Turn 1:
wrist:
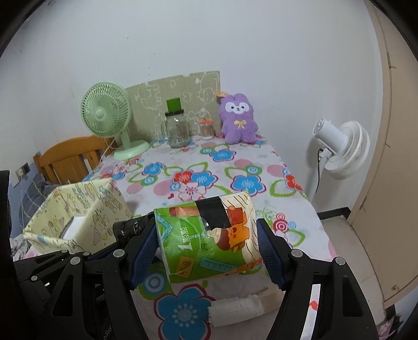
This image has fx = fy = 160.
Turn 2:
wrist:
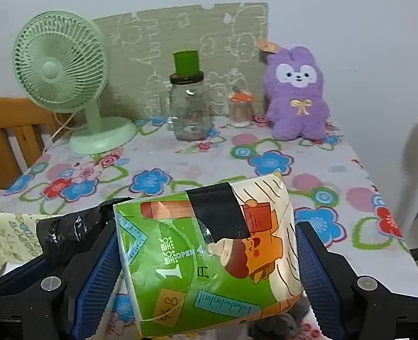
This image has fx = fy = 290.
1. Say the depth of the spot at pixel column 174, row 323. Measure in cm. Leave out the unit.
9.6
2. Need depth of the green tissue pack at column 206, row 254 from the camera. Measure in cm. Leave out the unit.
10.3
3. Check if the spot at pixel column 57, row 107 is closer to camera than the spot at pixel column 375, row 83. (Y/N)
Y
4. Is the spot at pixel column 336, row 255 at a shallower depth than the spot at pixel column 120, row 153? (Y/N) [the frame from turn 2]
Y
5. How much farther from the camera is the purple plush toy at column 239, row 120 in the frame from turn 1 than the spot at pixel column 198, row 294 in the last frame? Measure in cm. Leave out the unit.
45.2
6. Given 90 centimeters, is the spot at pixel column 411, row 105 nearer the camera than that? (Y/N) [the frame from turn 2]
Y
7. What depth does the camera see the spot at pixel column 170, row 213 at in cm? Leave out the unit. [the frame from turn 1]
10.5
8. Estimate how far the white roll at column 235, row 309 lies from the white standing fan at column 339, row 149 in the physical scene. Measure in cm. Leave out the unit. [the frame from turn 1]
70.7
